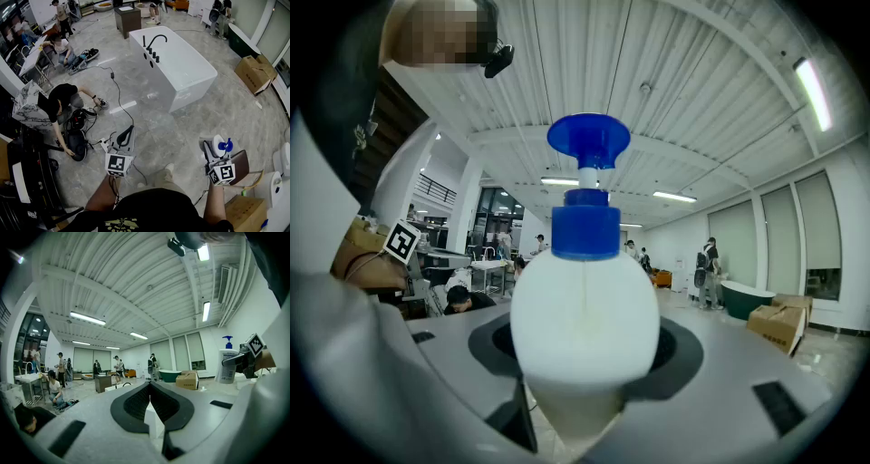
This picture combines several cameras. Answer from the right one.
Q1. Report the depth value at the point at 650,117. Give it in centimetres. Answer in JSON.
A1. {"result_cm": 133.5}

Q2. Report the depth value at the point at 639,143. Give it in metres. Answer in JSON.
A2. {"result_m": 1.663}

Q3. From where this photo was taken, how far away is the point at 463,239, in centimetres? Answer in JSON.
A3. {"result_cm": 181.9}

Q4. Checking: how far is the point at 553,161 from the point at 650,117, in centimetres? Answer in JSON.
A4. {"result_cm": 184.2}

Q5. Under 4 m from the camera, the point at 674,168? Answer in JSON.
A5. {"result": true}

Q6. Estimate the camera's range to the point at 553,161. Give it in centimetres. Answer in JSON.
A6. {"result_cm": 246.6}

